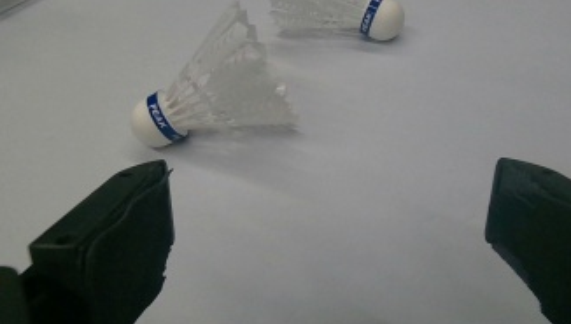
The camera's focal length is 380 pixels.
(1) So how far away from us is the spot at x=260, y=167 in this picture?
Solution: About 18.2 centimeters.
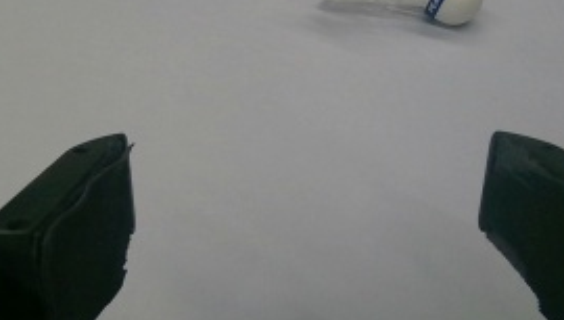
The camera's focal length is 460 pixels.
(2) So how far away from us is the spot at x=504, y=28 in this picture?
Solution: About 22.9 centimeters.
